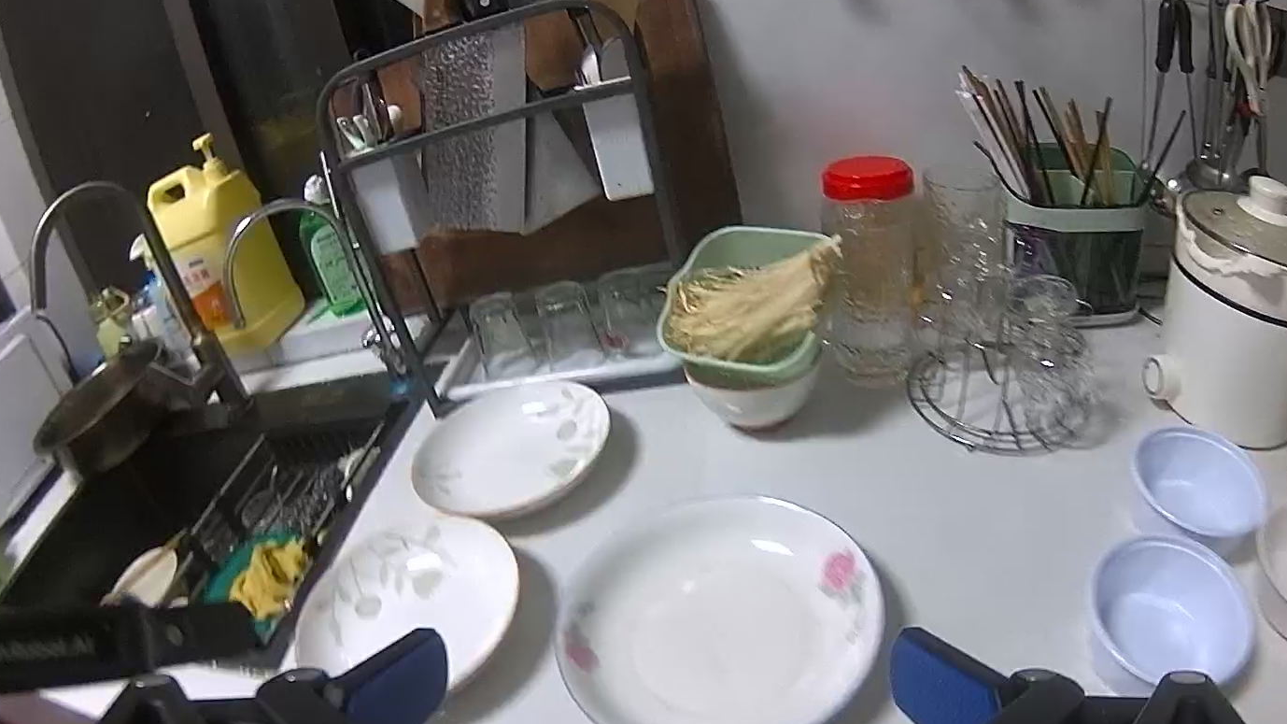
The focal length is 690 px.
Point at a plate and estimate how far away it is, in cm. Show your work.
Location: (717, 631)
Endpoints: (558, 657), (883, 603)
Span in pixels = √((883 - 558)² + (657 - 603)²) = 329 px
True span ≈ 20.1 cm
Distance from the camera = focal length × true span / span in pixels = 690 × 20.1 / 329 = 42.2 cm
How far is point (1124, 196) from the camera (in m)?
0.540
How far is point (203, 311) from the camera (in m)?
0.828
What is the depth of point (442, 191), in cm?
56.6
